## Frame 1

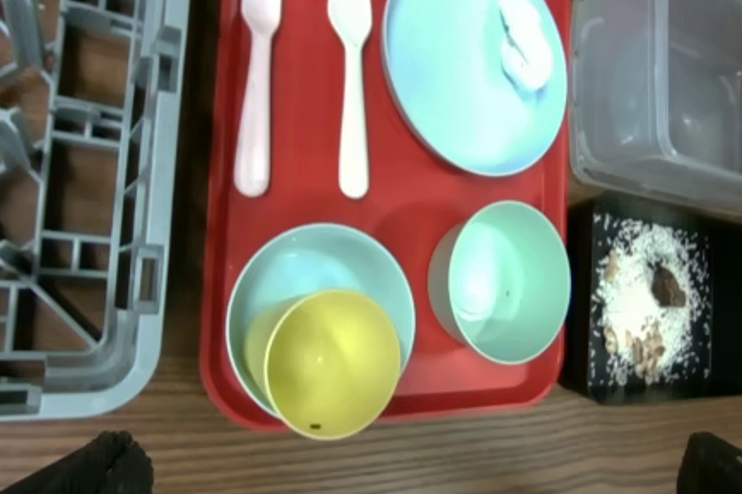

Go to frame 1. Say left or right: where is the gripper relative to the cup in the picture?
left
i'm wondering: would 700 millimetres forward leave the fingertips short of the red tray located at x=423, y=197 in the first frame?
no
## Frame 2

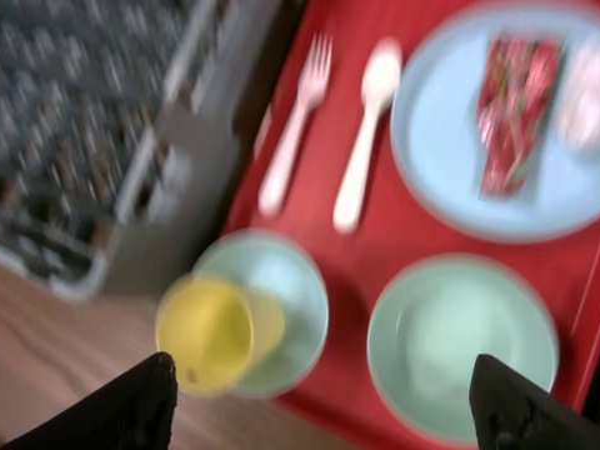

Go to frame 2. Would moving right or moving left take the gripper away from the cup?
right
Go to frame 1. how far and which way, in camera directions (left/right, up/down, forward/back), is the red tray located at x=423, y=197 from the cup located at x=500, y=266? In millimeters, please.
left 63 / up 52 / back 34
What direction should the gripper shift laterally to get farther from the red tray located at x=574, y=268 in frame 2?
left
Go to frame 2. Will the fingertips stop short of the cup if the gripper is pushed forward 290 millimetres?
no
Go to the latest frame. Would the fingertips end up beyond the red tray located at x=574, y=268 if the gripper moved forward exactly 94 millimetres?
no
